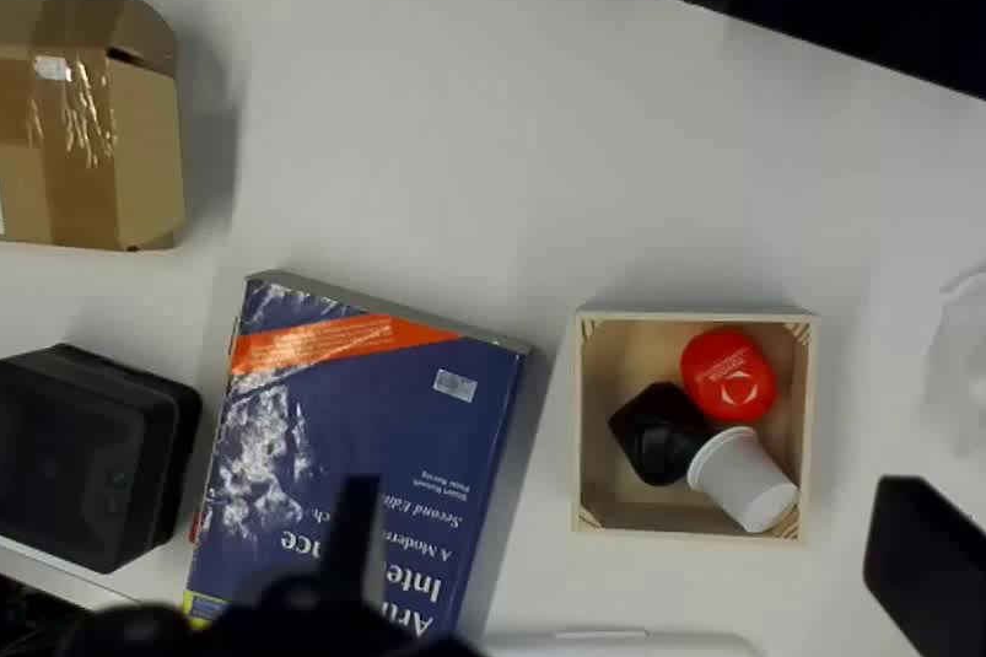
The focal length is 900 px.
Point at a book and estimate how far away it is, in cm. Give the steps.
Location: (368, 387)
Endpoints: (214, 440), (486, 506)
Apparent size = sqrt((486 - 214)^2 + (506 - 440)^2) = 280 px
True size ≈ 18.2 cm
Distance = focal length * true size / apparent size = 900 * 18.2 / 280 = 58.5 cm
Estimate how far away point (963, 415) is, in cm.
52.6
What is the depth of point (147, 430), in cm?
57.4
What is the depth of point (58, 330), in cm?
63.9
